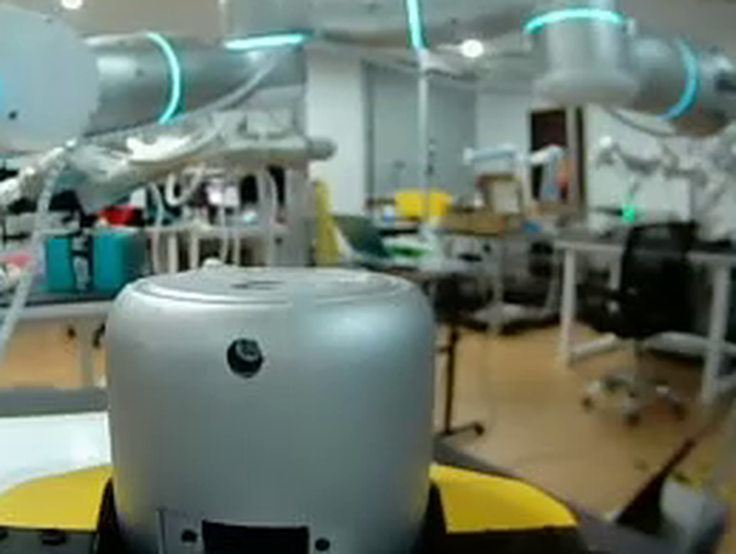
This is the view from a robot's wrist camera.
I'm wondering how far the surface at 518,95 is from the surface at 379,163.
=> roughly 1.55 m
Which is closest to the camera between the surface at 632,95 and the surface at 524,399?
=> The surface at 632,95 is closer to the camera.
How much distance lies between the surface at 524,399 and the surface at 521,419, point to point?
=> It's about 0.27 m.
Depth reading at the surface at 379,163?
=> 5.02 m, roughly.
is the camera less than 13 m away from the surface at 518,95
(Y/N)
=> Y
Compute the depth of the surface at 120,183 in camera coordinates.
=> The surface at 120,183 sits about 1.57 m away.
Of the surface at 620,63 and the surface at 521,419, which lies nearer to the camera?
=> The surface at 620,63 is nearer the lens.
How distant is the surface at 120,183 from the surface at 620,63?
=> Around 1.36 m.
